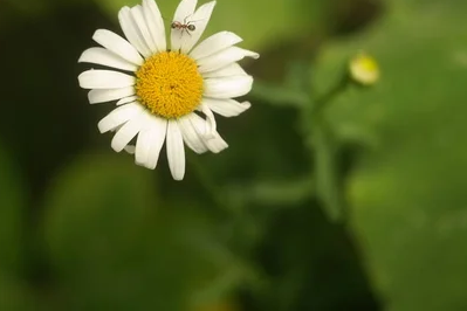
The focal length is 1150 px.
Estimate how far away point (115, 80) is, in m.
0.23
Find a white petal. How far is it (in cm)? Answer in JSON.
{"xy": [174, 150], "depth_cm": 22.5}
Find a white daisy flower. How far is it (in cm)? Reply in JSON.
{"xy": [167, 83], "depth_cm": 22.9}
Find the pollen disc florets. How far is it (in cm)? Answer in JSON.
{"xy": [169, 84], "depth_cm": 22.9}
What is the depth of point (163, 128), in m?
0.23
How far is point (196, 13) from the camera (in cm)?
23.2
